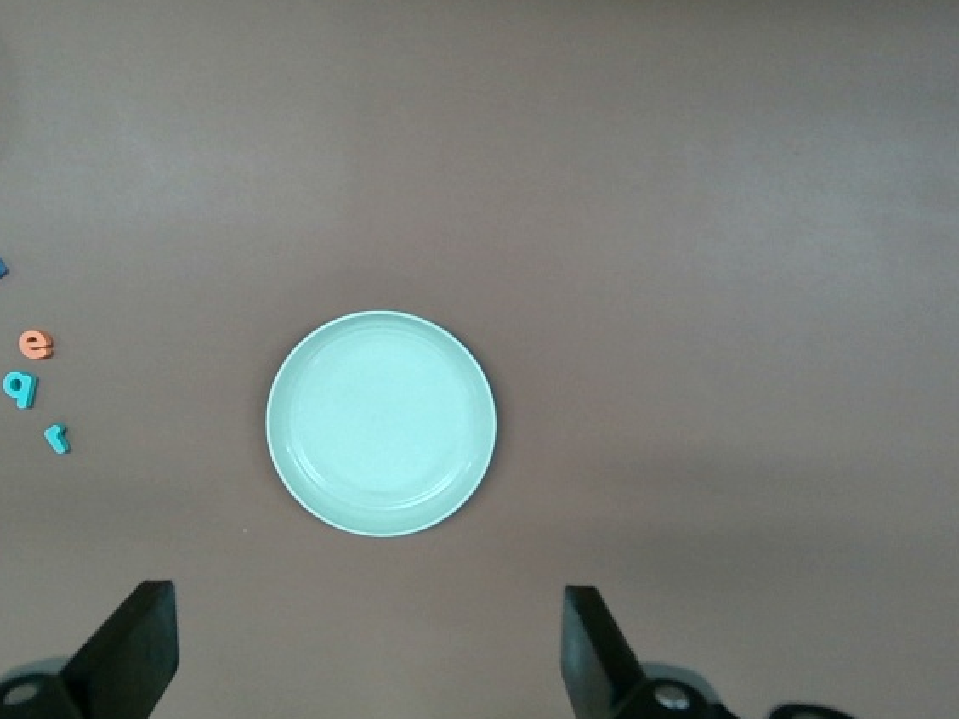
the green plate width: 197 millimeters
